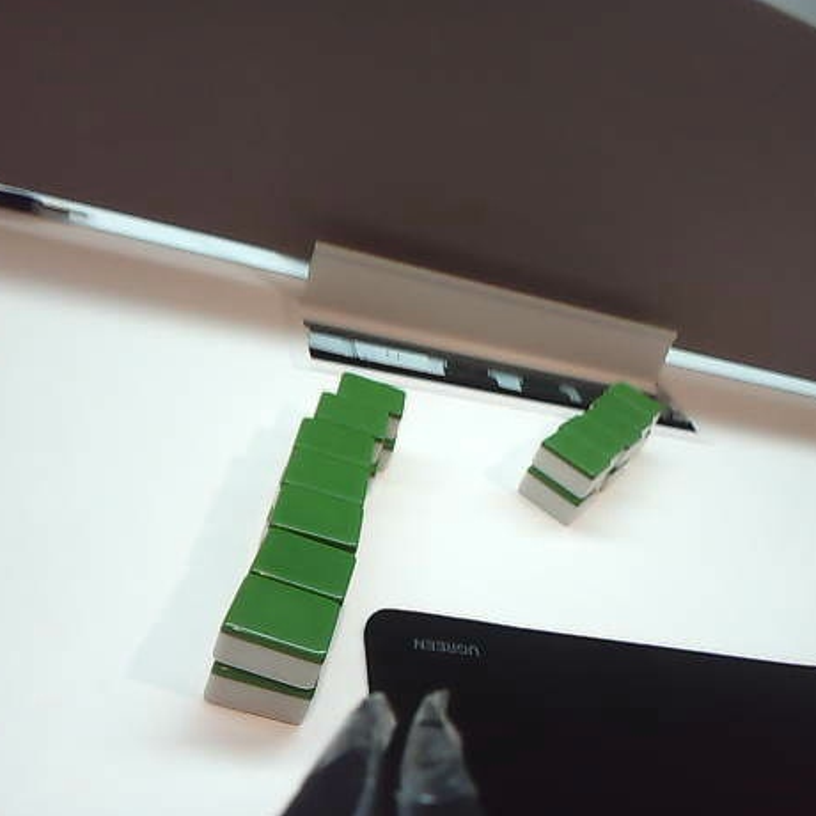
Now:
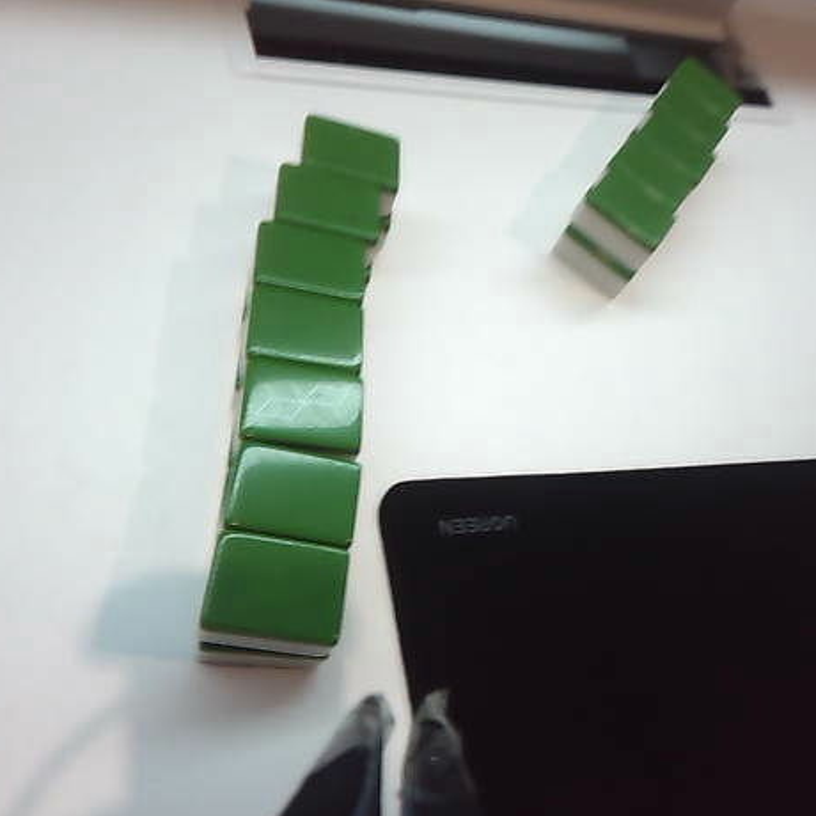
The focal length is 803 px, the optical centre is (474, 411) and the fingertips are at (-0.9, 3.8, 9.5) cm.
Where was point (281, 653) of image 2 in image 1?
[279, 684]
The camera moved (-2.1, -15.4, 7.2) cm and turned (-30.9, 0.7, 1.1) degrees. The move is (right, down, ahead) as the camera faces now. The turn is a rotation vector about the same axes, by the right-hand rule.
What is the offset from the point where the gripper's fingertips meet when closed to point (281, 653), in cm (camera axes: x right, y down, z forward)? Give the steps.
In image 1: (279, 684)
Lens distortion: small
Without the rotation = (279, 684) rotated by (30.9, -0.7, -1.1) degrees = (276, 242)
Parallax in y = 242 − 653 = -411 px
Pixels from centre = 242 − 411 = -169 px
Depth = (focal length × move down − pixels from centre × move ahead) / parallax = (803 × (-15.4) − (-169) × 7.2) / (-411) = (-12366.2 − (-1216.8)) / (-411) = -11149.4 / (-411) = 27.1 cm
Right of the camera = (x − centre x) × depth / focal length = (281 − 474) × 27.1 / 803 = -6.5 cm
Down from the camera = (y − centre y) × depth / focal length = (653 − 411) × 27.1 / 803 = 8.2 cm
From the fingertips = (right, down, depth) − fingertips = (-6.5, 8.2, 27.1) − (-0.9, 3.8, 9.5) = (-5.6, 4.4, 17.6) cm
Would closing now pinch that exact spot? no
